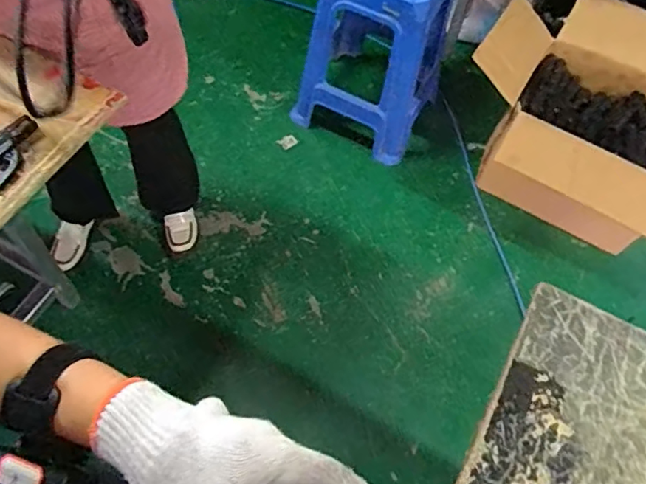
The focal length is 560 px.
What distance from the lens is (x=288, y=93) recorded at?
1.916m

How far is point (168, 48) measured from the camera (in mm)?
1065

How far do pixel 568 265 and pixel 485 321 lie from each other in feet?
1.029

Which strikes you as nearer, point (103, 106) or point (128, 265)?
point (103, 106)

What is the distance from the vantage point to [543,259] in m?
1.667

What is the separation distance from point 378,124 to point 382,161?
0.151 metres

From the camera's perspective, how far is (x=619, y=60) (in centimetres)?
168.1

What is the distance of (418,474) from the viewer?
137.6 centimetres

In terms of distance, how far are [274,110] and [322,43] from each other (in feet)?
0.941

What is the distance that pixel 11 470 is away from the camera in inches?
13.63

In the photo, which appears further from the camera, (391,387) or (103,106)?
(391,387)

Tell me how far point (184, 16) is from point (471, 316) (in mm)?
1449

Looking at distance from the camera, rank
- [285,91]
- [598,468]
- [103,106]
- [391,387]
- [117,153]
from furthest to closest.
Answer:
[285,91] > [117,153] > [391,387] > [103,106] > [598,468]

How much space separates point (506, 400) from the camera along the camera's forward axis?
697 millimetres

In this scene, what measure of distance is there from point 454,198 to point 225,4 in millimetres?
1124

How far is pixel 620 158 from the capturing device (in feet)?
4.892

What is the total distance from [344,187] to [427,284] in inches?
15.94

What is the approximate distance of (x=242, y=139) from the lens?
1.819m

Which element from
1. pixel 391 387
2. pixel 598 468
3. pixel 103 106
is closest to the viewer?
pixel 598 468

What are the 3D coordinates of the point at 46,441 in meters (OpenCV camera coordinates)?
(-0.178, 0.129, 0.355)

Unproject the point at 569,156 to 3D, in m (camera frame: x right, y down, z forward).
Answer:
(0.670, -0.234, 1.527)

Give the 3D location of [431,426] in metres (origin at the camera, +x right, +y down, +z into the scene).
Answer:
(0.279, 0.474, 1.436)

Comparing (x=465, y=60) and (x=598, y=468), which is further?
(x=465, y=60)
